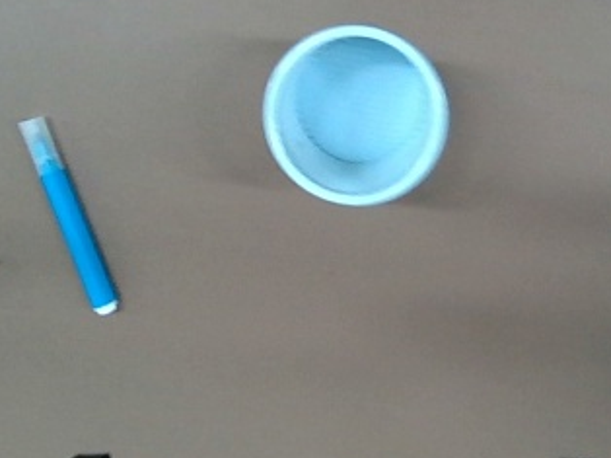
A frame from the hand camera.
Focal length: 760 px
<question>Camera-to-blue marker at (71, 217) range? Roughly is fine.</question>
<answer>About 20 inches.</answer>
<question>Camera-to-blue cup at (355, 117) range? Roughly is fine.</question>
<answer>About 18 inches.</answer>
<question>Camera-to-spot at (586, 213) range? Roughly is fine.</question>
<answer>About 19 inches.</answer>
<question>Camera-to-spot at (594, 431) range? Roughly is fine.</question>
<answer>About 20 inches.</answer>
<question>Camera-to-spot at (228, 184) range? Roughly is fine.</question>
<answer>About 19 inches.</answer>
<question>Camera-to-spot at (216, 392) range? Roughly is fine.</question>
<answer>About 21 inches.</answer>
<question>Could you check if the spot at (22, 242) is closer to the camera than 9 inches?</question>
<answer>No.</answer>
